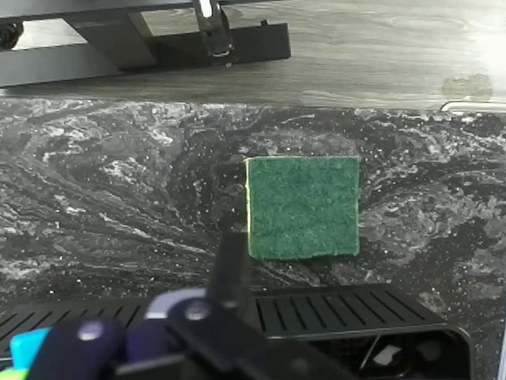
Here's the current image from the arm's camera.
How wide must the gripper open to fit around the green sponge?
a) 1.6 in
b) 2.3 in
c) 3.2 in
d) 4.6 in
c

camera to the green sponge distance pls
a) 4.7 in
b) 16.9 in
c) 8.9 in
b

